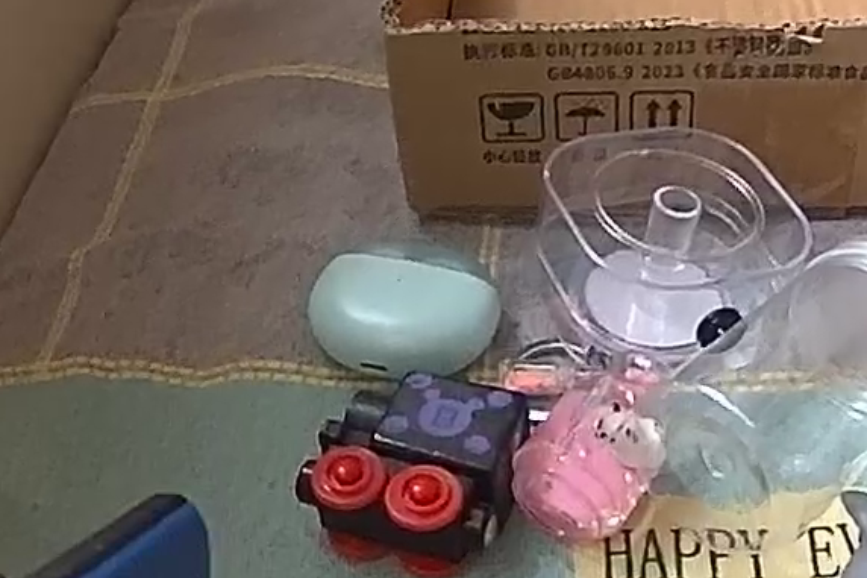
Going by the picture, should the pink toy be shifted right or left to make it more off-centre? right
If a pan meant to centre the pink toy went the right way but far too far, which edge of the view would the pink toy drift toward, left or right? left
